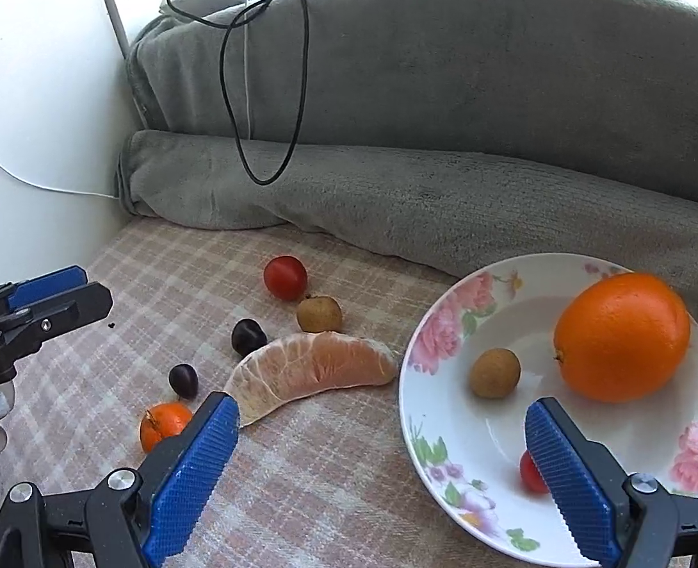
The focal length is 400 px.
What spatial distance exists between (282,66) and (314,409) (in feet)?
0.850

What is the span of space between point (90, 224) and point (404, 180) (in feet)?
1.317

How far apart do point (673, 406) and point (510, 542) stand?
0.116 metres

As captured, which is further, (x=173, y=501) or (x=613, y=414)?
(x=613, y=414)

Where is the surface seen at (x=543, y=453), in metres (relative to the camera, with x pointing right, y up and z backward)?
(0.051, -0.045, -0.089)

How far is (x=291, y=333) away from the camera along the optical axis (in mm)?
268

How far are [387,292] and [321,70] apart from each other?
6.86 inches

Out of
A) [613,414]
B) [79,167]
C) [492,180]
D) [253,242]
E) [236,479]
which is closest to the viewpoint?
[613,414]

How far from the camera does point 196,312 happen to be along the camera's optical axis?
30.1 cm

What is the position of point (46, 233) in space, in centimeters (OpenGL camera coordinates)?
(-36.6, 6.2, -37.0)

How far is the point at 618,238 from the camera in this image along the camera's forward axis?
196 millimetres

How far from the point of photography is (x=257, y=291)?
0.994 ft

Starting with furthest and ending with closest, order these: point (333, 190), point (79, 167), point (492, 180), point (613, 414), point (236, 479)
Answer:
point (79, 167), point (333, 190), point (492, 180), point (236, 479), point (613, 414)

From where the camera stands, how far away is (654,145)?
6.67 inches

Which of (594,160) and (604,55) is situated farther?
(594,160)

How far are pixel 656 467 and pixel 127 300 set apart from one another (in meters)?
0.419

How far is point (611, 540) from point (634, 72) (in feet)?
0.724

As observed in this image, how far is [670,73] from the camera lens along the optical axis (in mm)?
136

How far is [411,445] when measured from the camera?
0.525 feet

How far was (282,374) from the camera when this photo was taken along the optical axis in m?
0.225

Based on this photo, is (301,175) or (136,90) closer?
(301,175)

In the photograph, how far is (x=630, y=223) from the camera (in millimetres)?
187

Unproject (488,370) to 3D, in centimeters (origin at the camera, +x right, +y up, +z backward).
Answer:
(7.0, -4.4, -18.8)
